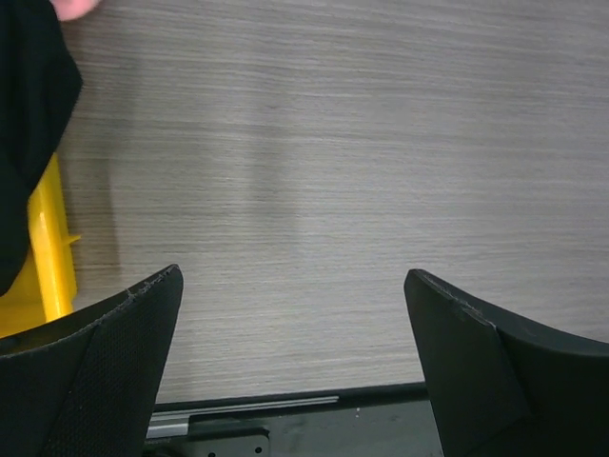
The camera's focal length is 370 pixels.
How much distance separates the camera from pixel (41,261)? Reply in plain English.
The distance between the lens and pixel (41,261) is 0.218 m.
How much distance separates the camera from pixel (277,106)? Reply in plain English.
The distance between the lens and pixel (277,106) is 0.297 m.
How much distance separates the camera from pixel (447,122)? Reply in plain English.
The distance between the lens and pixel (447,122) is 0.329 m.
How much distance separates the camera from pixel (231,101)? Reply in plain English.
The distance between the lens and pixel (231,101) is 0.289 m.
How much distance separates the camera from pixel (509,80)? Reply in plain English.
The distance between the lens and pixel (509,80) is 0.336 m.
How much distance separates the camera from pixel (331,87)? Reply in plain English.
The distance between the lens and pixel (331,87) is 0.303 m.
